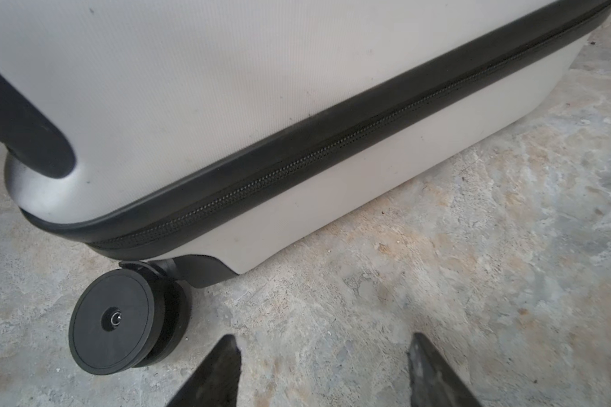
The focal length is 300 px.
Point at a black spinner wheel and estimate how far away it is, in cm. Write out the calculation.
Position in the image: (130, 316)
Opposite edges: (82, 293), (169, 352)
Apparent size = sqrt((169 - 82)^2 + (352 - 293)^2) = 105 px
Real size ≈ 6.7 cm
Distance = focal length * real size / apparent size = 300 * 6.7 / 105 = 19.1 cm
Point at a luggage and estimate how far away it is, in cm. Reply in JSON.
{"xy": [220, 59], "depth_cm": 9.6}
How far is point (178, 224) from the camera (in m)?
0.14
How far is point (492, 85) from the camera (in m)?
0.18
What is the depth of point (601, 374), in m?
0.17
